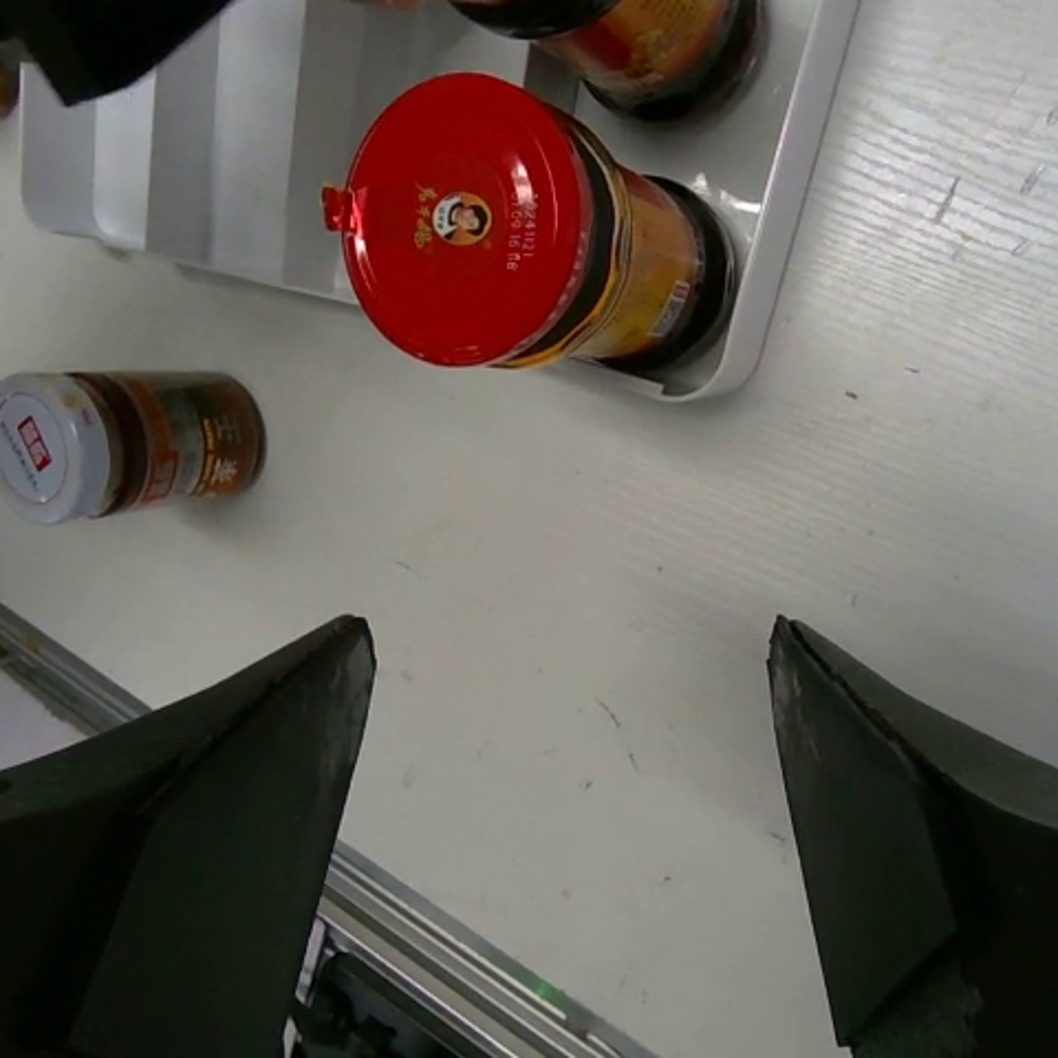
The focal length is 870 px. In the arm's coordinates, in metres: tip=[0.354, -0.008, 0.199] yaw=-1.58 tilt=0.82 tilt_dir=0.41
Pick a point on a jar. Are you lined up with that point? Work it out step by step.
Jar: at (80, 446)
Spot straight below the gripper: (790, 518)
Error right in the image ≈ -0.255 m
Error up in the image ≈ 0.023 m
Image right, in the arm's axes = (cos(yaw), sin(yaw)) = (cos(-1.58), sin(-1.58)) = (-0.009, -1.000)
Image up, in the arm's axes = (-sin(yaw), cos(yaw)) = (1.000, -0.009)
Move = error right * image right + error up * image up = -0.255 * (-0.009, -1.000) + 0.023 * (1.000, -0.009) = (0.025, 0.255) m
Goal = tip + move = (0.354, -0.008) + (0.025, 0.255) = (0.379, 0.247) m
Distance to move = sqrt(0.025^2 + 0.255^2) = 0.256 m
Lined up (within 0.02 m)? 0.256 >= 0.02, so no
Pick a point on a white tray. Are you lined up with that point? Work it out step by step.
White tray: at (201, 166)
Spot straight below the gripper: (790, 518)
Error right in the image ≈ -0.274 m
Error up in the image ≈ 0.147 m
Image right, in the arm's axes = (cos(yaw), sin(yaw)) = (cos(-1.58), sin(-1.58)) = (-0.009, -1.000)
Image up, in the arm's axes = (-sin(yaw), cos(yaw)) = (1.000, -0.009)
Move = error right * image right + error up * image up = -0.274 * (-0.009, -1.000) + 0.147 * (1.000, -0.009) = (0.149, 0.273) m
Goal = tip + move = (0.354, -0.008) + (0.149, 0.273) = (0.503, 0.265) m
Distance to move = sqrt(0.149^2 + 0.273^2) = 0.311 m
Lined up (within 0.02 m)? 0.311 >= 0.02, so no
